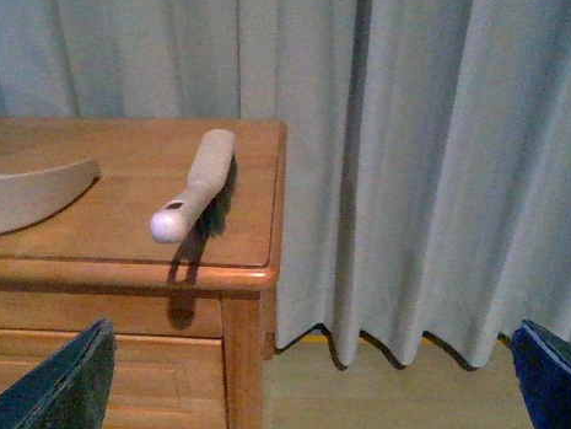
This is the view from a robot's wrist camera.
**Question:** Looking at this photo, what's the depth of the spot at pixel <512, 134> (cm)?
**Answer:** 80.6 cm.

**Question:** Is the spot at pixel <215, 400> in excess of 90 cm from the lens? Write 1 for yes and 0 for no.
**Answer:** 0

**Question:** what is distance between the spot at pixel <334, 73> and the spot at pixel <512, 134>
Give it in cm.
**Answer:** 31.0 cm.

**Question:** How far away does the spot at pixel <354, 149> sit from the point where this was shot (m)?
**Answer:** 0.795 m.

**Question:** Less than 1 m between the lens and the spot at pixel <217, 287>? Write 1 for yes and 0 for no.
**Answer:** 1

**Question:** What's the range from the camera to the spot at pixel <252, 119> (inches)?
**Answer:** 30.3 in.

